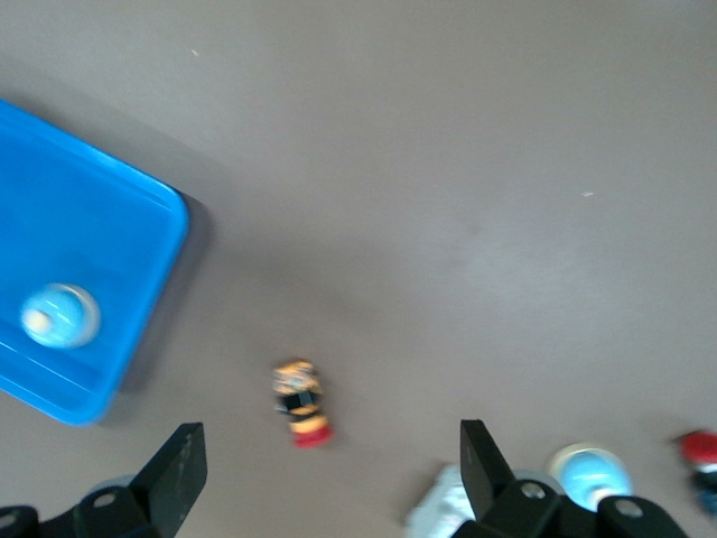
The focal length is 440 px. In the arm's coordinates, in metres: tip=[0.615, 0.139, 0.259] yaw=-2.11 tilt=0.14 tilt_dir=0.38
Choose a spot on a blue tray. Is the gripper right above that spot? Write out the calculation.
Blue tray: pixel (87, 223)
Where the gripper would land: (377, 323)
Gap right in the image: about -0.298 m
Gap up in the image: about 0.103 m
Image right, in the arm's axes = (cos(yaw), sin(yaw)) = (cos(-2.11), sin(-2.11)) = (-0.513, -0.858)
Image up, in the arm's axes = (-sin(yaw), cos(yaw)) = (0.858, -0.513)
Move = gap right * image right + gap up * image up = -0.298 * (-0.513, -0.858) + 0.103 * (0.858, -0.513) = (0.241, 0.203) m
Goal = tip + move = (0.615, 0.139) + (0.241, 0.203) = (0.856, 0.342) m
Distance to move = sqrt(0.241^2 + 0.203^2) = 0.315 m
Lined up (within 0.02 m)? 0.315 >= 0.02, so no
